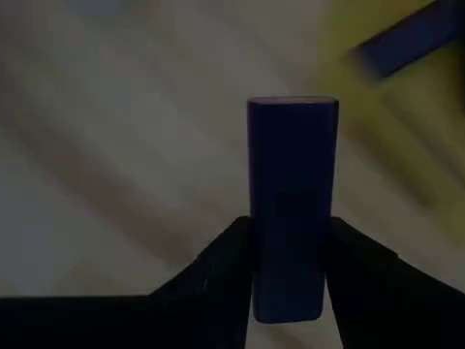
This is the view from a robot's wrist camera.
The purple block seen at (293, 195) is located 2.5 cm from the end effector's fingertips.
